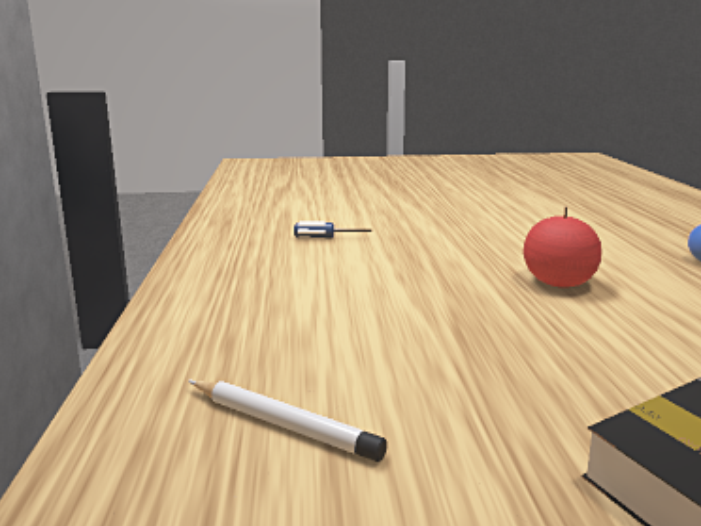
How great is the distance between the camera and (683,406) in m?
0.300

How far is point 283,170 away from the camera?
0.968 metres

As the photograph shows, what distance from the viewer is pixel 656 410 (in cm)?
29.7

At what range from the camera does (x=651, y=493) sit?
262 mm

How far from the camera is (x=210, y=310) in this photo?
0.475 m

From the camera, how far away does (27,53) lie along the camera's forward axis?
37.71 inches

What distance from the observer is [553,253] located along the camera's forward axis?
48.1cm

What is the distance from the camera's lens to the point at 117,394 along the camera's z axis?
36.7 cm

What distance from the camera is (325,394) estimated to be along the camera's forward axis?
364 millimetres
